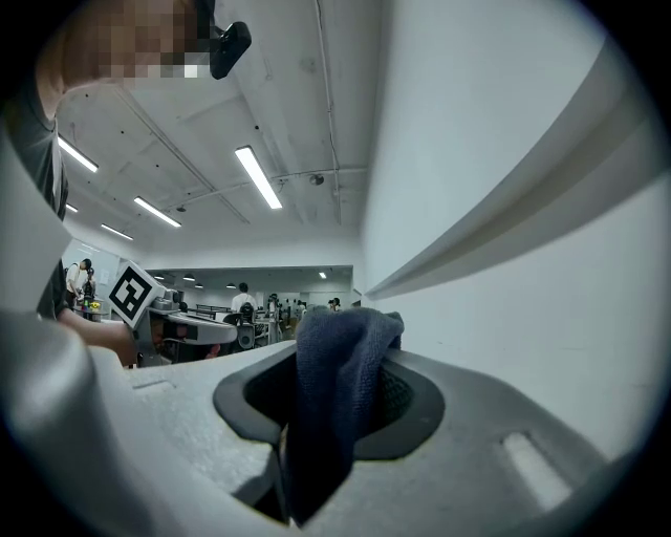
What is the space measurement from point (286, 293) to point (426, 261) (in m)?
4.084

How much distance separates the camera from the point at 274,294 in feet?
14.440

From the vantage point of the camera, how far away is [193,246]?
12.011ft

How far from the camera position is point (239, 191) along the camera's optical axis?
100.35 inches

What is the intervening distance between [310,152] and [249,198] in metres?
1.645

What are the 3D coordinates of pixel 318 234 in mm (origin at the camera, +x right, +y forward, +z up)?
(-323, 3458, 682)

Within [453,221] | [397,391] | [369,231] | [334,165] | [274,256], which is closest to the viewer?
[397,391]

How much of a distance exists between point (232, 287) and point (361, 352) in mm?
5391

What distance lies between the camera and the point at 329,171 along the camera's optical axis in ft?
6.554

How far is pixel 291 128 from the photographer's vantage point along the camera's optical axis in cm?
152.1

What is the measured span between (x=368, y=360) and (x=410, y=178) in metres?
0.949

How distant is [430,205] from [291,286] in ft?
13.973

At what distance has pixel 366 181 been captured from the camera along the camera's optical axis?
2128mm

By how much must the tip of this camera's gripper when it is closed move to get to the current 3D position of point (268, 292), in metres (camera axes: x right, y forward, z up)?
(-1.863, 4.310, -0.739)

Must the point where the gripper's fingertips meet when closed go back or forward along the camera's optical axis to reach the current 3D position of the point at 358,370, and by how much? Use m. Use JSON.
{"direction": "back", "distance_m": 0.029}

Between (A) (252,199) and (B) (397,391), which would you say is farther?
(A) (252,199)

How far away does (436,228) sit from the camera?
56.5 cm

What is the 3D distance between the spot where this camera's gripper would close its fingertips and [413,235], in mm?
847

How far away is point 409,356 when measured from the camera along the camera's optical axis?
77mm

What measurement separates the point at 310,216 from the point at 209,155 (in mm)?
2195

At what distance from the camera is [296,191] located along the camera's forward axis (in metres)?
2.559

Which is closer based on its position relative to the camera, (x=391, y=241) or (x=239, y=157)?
(x=391, y=241)

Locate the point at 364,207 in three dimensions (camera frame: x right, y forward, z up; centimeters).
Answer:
(51.9, 248.8, 95.5)

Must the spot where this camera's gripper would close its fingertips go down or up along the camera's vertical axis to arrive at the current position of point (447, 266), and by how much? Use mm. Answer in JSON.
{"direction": "up", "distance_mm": 43}

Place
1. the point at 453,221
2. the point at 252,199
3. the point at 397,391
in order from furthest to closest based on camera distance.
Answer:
the point at 252,199, the point at 453,221, the point at 397,391

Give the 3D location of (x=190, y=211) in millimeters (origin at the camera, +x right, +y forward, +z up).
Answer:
(-3434, 2935, 1298)

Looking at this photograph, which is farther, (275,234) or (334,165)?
(275,234)
